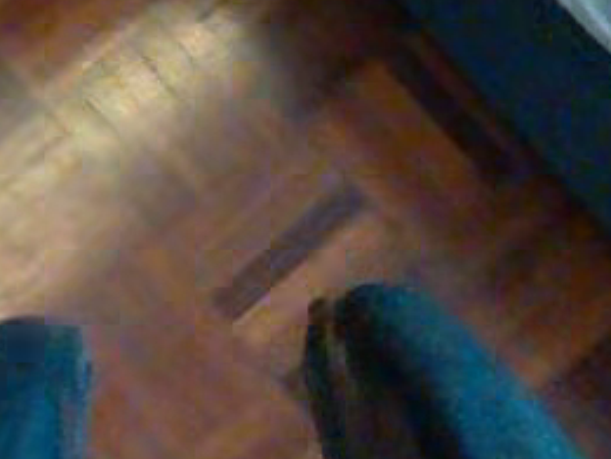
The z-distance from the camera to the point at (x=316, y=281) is 0.667 m.
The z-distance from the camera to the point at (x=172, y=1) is 0.669 m.
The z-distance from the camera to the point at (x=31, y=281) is 0.645 m.
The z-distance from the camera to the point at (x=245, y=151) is 0.667 m.
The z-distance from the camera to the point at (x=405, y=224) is 0.681 m.
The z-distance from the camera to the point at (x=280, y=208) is 0.670 m.
